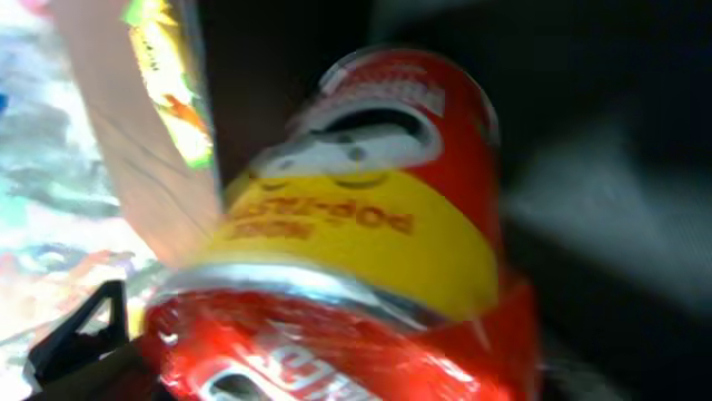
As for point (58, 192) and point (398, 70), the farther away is point (58, 192).
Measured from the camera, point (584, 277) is 12.6 cm away.
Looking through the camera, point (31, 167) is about 83.7 cm away.
